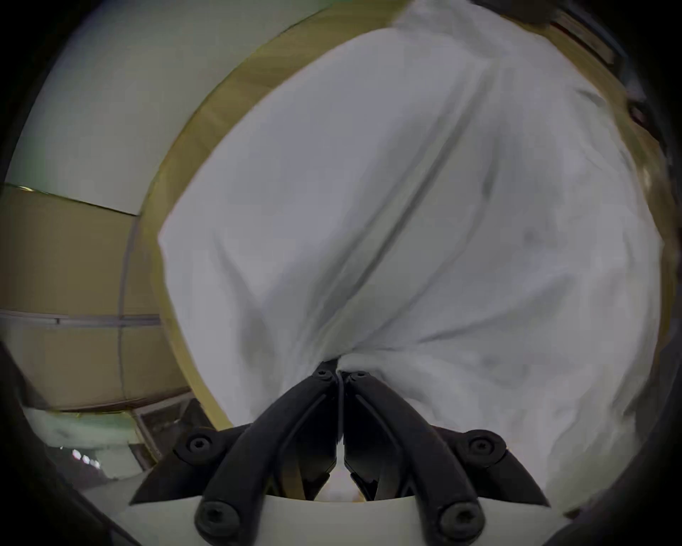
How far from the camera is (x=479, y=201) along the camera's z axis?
0.106 meters

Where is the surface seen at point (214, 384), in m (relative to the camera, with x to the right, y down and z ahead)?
(-0.142, 0.124, 0.175)

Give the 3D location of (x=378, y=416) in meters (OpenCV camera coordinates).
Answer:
(0.013, 0.052, 0.062)

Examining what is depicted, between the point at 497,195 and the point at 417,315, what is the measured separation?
0.098 m

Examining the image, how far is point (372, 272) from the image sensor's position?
123 millimetres

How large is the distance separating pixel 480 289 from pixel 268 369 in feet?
0.541

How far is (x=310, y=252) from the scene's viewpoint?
0.441ft

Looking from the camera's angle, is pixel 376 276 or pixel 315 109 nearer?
pixel 376 276

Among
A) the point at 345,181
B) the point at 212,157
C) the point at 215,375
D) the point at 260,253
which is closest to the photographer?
the point at 345,181

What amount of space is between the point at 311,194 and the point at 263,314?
9.7 cm

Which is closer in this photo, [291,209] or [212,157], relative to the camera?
[291,209]

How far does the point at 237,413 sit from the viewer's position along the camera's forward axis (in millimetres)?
161

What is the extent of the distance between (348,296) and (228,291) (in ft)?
0.372

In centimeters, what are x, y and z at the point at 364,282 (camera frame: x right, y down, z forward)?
(1.4, 0.5, 12.4)

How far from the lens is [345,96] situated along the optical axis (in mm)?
136

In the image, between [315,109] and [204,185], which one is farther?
[204,185]

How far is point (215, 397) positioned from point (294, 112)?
315 millimetres

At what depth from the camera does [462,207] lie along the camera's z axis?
109 millimetres

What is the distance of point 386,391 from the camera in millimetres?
75

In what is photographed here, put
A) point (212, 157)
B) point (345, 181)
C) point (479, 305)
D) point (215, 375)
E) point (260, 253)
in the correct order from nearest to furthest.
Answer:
point (479, 305), point (345, 181), point (260, 253), point (215, 375), point (212, 157)

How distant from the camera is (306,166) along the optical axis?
14.2 cm

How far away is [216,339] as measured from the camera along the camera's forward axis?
0.170 m

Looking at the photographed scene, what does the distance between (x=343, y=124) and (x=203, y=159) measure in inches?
8.41
